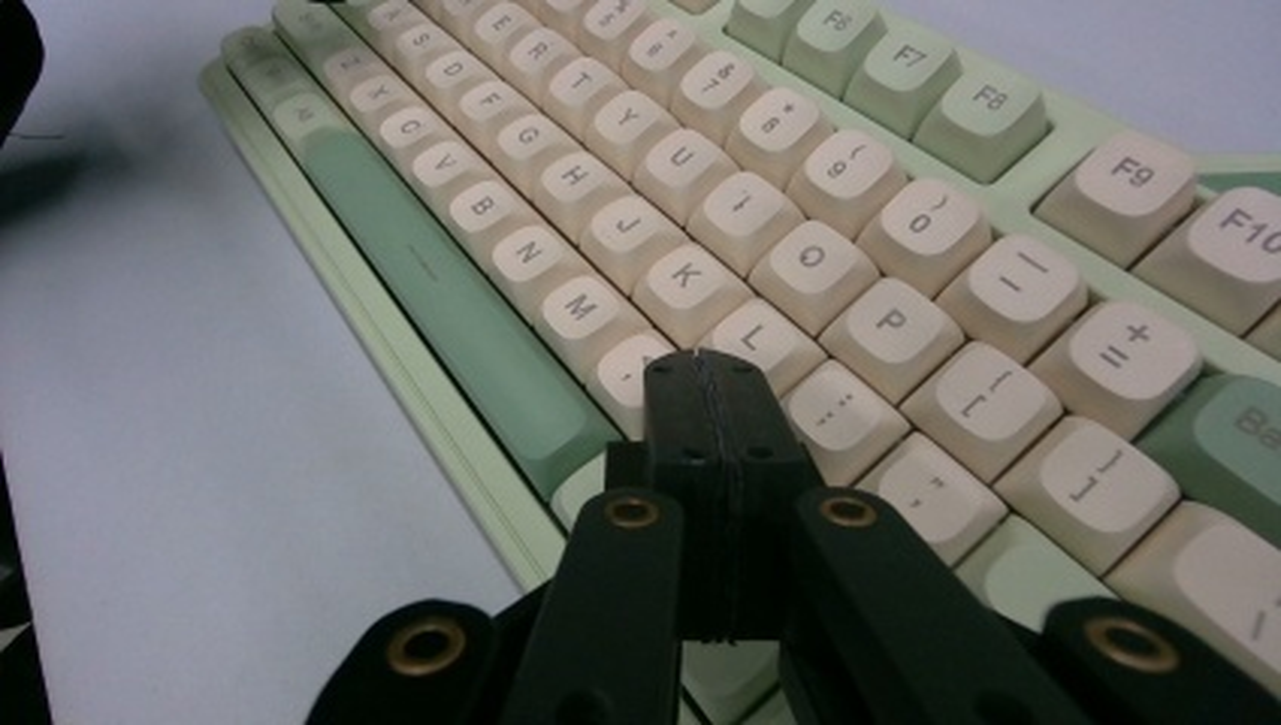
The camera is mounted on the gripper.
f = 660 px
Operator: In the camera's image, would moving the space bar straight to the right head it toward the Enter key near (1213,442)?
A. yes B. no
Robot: A. yes
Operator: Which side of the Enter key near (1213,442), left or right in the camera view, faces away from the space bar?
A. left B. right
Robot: B. right
